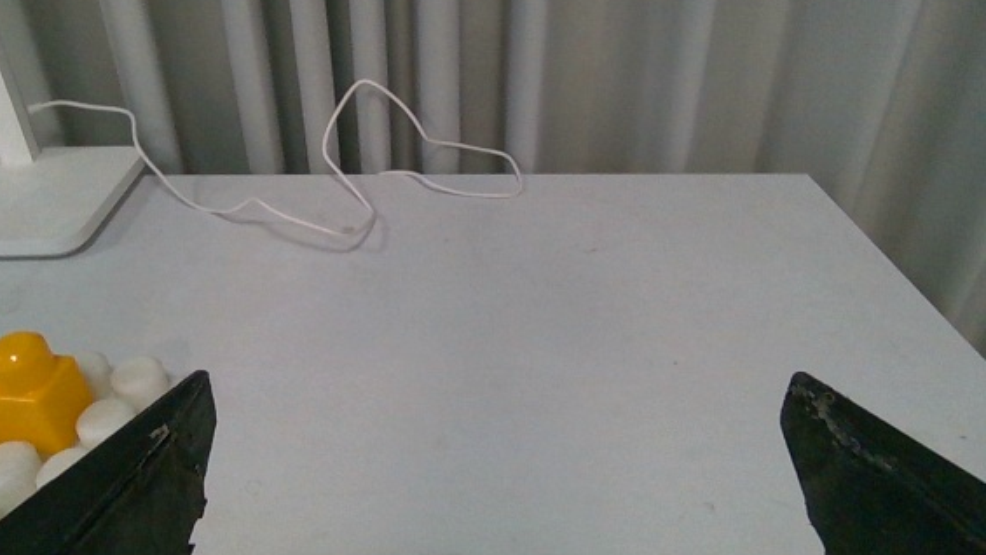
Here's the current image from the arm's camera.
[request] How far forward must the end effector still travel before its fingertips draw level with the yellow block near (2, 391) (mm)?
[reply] 145
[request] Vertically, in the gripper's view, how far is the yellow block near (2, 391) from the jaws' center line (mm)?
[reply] 137 down
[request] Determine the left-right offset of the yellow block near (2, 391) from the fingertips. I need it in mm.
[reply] 191 to the left
